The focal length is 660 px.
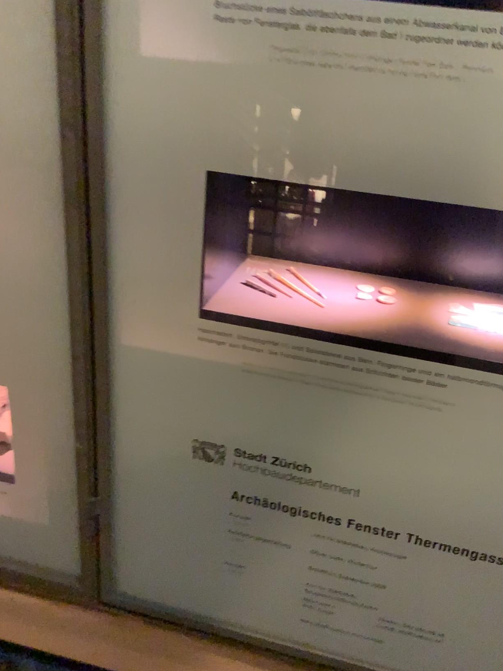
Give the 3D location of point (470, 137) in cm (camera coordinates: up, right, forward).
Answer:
(16, 18, 54)

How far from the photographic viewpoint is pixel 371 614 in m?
0.79

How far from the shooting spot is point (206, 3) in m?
0.55

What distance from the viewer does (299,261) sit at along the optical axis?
0.88 m

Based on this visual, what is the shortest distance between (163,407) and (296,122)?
1.13 feet

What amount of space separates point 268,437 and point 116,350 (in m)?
0.19

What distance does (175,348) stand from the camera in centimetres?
71

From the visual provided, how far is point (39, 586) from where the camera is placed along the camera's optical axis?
3.04ft

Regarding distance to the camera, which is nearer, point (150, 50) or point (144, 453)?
point (150, 50)

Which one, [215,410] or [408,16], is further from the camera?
[215,410]

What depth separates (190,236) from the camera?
0.64 m

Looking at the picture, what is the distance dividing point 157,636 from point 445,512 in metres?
0.45

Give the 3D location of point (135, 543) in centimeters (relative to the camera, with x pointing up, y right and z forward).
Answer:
(-26, -15, 84)

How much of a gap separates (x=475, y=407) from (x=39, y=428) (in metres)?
0.51

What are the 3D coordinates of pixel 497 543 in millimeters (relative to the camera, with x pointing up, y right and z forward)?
(-220, 261, 704)

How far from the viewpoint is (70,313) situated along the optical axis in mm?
717

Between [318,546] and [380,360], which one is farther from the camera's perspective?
[318,546]

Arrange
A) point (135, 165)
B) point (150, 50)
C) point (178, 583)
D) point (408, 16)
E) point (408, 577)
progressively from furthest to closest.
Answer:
point (178, 583), point (408, 577), point (135, 165), point (150, 50), point (408, 16)

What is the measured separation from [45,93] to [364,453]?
0.48 meters

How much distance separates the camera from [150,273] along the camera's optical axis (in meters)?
0.67

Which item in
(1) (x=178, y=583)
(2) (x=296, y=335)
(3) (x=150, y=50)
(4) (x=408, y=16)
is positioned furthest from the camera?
(1) (x=178, y=583)

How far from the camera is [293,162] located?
1.93 feet

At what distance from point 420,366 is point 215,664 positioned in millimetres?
538
